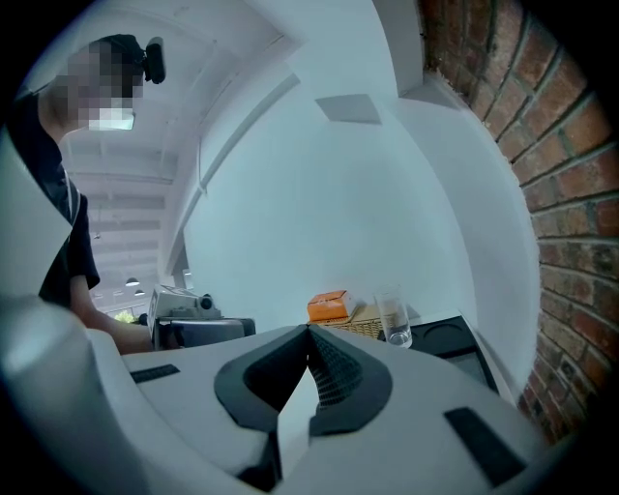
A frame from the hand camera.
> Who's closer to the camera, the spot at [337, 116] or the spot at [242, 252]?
The spot at [337, 116].
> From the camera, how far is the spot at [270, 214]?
72.3 centimetres.
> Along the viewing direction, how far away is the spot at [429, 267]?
38.4 centimetres.
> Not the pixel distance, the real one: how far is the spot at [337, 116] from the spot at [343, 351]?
71.6 centimetres.
